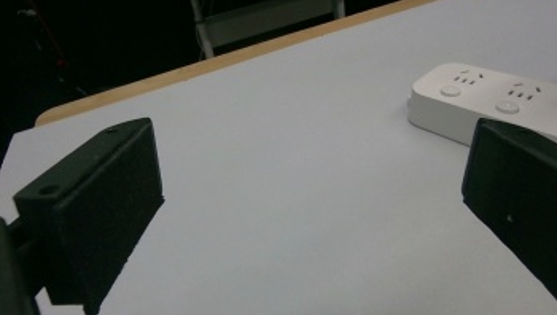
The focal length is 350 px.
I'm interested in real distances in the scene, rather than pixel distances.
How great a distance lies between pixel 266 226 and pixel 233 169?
2.87 inches

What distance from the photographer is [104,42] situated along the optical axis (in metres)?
1.817

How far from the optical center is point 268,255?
21.6 centimetres

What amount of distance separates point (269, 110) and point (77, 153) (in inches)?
11.31

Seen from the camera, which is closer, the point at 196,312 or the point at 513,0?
the point at 196,312

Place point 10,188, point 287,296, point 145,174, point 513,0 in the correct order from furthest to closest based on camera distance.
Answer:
point 513,0 > point 10,188 > point 287,296 > point 145,174

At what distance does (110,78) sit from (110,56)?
0.395ft

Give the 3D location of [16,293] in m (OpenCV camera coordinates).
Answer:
(-0.035, 0.018, 0.047)

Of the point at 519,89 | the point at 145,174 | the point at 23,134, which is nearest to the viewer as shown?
the point at 145,174

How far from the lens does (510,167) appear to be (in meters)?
0.079

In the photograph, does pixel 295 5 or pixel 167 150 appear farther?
pixel 295 5

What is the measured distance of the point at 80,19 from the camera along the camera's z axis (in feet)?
5.662

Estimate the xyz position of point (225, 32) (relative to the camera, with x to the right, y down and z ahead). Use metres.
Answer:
(-0.256, -0.602, 1.657)

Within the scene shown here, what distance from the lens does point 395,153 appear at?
0.890 ft

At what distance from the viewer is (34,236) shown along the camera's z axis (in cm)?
6.4

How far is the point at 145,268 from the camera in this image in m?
0.224

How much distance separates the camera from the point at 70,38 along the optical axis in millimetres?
1747

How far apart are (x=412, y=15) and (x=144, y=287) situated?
52.0 cm

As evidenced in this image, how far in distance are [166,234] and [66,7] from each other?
1.889 meters

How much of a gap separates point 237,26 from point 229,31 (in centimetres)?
4.5

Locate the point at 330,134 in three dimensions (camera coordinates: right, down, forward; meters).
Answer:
(0.046, -0.021, 0.307)

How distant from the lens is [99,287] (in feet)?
0.237

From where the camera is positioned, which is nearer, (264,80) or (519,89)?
(519,89)
